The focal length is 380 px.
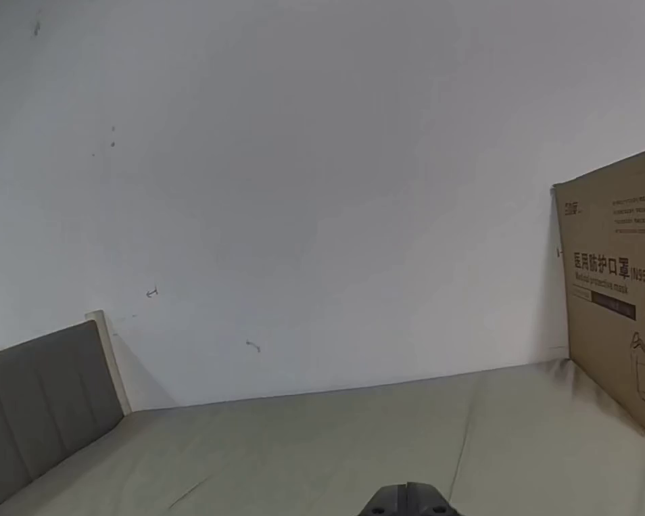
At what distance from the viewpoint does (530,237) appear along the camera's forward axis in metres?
0.95

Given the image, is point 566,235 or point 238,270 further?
point 238,270

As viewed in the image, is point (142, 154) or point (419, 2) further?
point (142, 154)

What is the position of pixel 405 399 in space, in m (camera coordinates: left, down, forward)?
(-0.201, 0.350, 0.890)

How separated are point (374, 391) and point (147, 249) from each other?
2.856ft

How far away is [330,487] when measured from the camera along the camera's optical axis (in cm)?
57.1

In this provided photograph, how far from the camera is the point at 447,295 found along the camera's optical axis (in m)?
1.01

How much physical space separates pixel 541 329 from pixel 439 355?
312 millimetres

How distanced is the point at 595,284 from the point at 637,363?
234 mm

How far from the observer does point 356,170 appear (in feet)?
3.48

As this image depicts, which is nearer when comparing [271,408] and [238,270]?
[271,408]

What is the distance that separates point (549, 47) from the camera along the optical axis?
0.91 meters

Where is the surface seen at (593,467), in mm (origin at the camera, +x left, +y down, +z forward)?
(-408, 312, 419)

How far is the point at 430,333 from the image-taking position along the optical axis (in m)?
1.03

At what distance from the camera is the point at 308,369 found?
1.12m

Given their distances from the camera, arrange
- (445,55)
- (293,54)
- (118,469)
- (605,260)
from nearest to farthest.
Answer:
(605,260) < (118,469) < (445,55) < (293,54)

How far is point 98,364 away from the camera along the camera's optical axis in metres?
1.20

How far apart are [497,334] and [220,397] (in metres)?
0.90

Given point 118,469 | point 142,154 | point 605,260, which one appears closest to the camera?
point 605,260

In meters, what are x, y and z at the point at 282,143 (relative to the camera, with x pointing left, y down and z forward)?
(0.122, -0.336, 1.107)

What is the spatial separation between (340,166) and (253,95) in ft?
1.19

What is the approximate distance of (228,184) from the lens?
3.781 ft

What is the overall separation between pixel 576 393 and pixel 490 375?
0.849 ft
